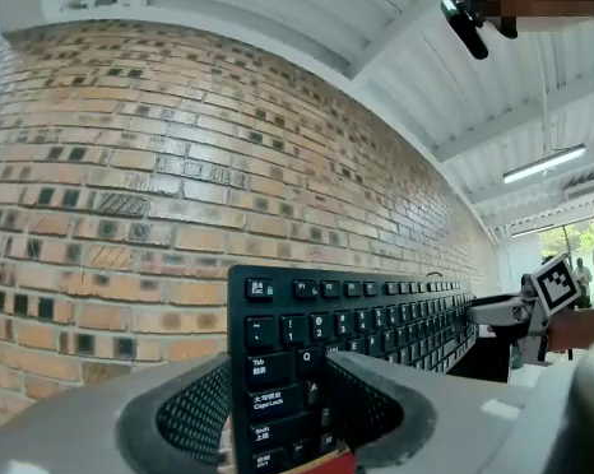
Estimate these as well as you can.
<question>Find a keyboard. Give the pixel, then the depth in inches. (Use "N/A" if it's out of view.)</question>
<answer>[283, 373], 3.2 inches</answer>
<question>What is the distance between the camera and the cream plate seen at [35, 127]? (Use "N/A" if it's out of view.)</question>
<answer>N/A</answer>
